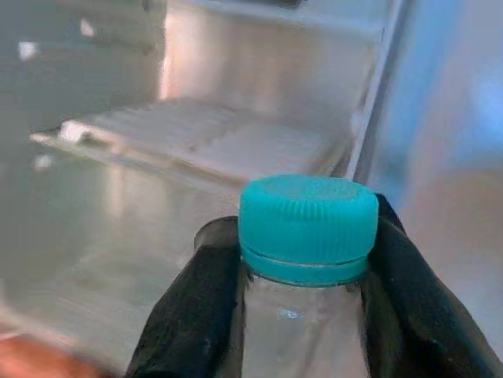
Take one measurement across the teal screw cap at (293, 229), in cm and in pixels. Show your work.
True size ≈ 2.9 cm
Edge pixels: (239, 225), (375, 236)
Size in the image = √((375 − 239)² + (236 − 225)²) = 136 px
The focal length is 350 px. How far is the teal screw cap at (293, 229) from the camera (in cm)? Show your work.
Distance = focal length × true size / size in the image = 350 × 2.9 / 136 = 7.5 cm
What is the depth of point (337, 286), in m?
0.073
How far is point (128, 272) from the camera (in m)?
0.441
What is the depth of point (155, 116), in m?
0.394
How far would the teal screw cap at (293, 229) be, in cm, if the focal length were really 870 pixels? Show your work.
Distance = focal length × true size / size in the image = 870 × 2.9 / 136 = 18.6 cm
